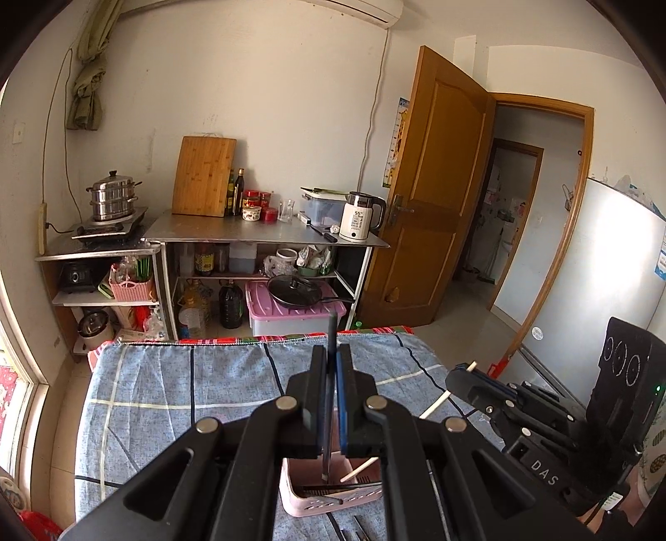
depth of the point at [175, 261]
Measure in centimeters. approximately 119.7 centimeters
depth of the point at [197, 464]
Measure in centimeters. approximately 5.1 centimeters
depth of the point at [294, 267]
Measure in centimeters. approximately 152.6 centimeters
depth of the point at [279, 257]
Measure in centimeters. approximately 149.3 centimeters
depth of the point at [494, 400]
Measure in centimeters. approximately 12.6 centimeters
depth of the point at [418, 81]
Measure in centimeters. approximately 101.2 centimeters
